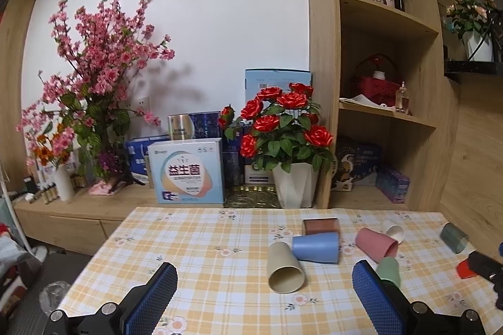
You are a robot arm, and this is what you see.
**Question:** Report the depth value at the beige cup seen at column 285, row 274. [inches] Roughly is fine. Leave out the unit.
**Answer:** 18

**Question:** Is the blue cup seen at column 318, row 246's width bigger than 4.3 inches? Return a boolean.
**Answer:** False

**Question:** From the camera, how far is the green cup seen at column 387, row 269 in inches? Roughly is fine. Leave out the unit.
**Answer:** 15

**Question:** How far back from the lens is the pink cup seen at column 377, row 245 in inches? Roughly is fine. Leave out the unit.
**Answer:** 18

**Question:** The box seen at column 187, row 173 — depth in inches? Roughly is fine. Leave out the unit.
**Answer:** 30

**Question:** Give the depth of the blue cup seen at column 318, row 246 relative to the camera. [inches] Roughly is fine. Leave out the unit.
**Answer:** 18

